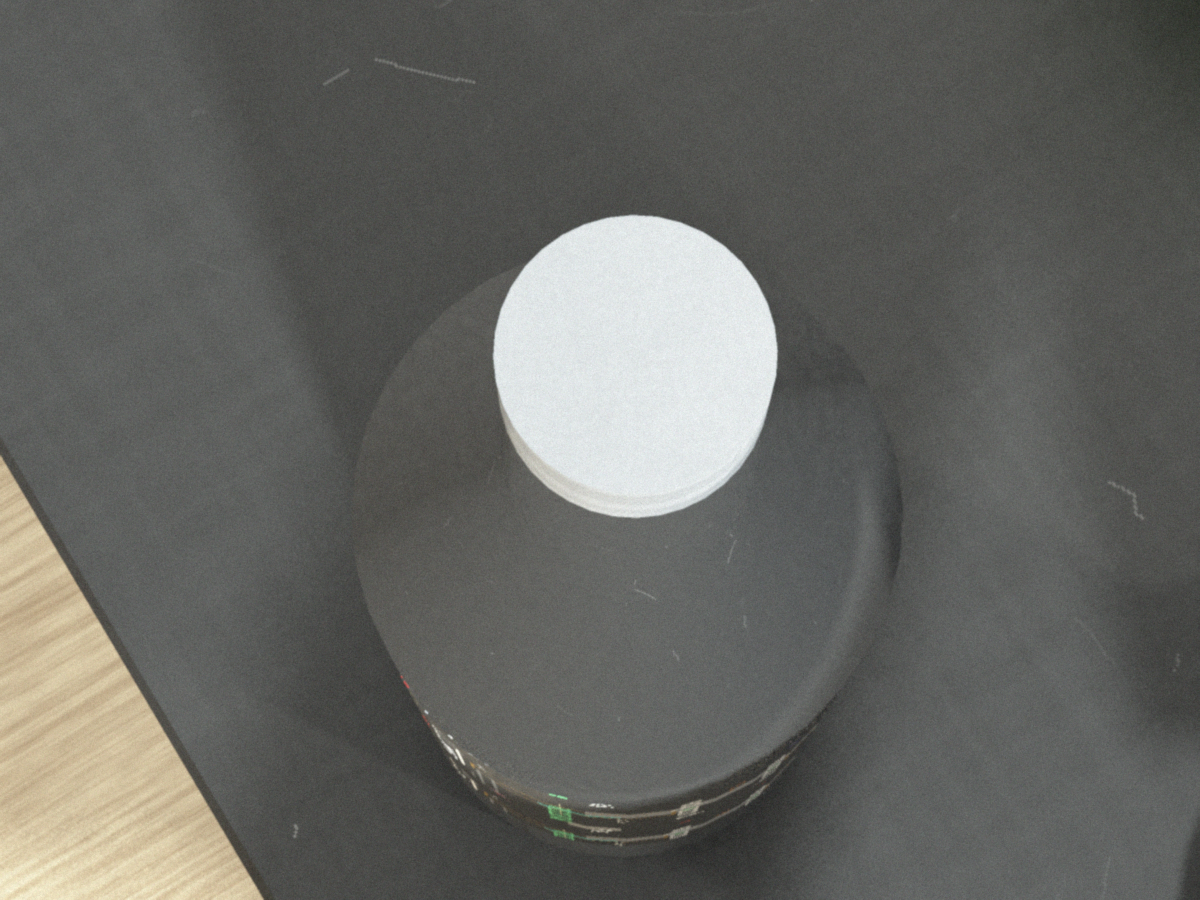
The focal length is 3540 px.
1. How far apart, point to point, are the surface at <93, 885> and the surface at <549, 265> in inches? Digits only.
36.6
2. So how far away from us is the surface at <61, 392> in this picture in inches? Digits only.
26.7
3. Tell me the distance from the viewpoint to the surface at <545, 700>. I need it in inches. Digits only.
18.3
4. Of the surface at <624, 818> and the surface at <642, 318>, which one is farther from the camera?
surface at <624, 818>
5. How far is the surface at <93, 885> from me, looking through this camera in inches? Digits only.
50.0
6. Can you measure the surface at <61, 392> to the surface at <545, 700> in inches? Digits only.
9.4
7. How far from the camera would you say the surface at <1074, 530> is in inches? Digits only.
26.6
